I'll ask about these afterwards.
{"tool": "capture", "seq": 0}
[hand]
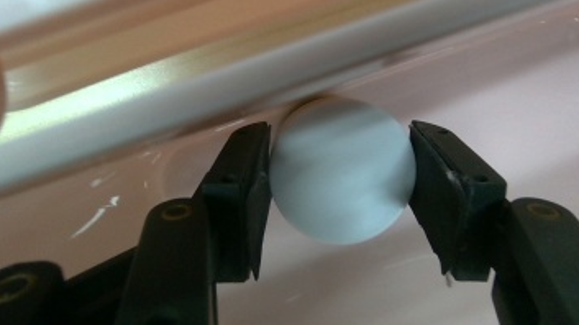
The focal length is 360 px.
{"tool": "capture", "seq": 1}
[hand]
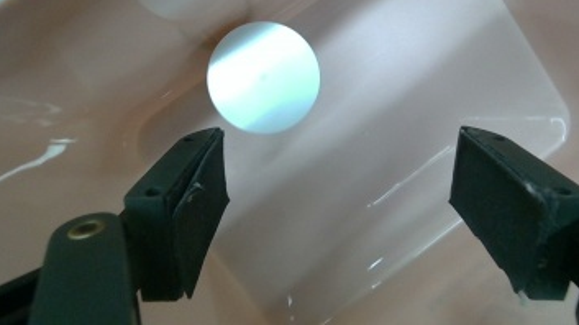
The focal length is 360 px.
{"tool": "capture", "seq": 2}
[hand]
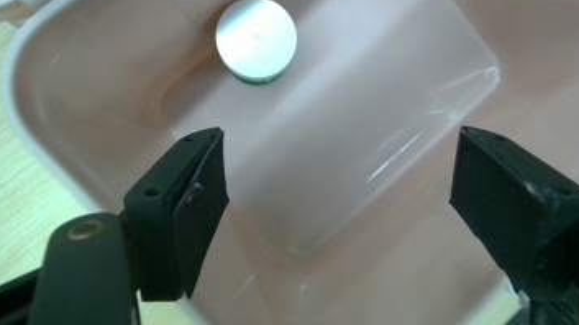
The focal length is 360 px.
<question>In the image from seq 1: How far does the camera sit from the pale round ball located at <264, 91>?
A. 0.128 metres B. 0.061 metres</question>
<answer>A</answer>
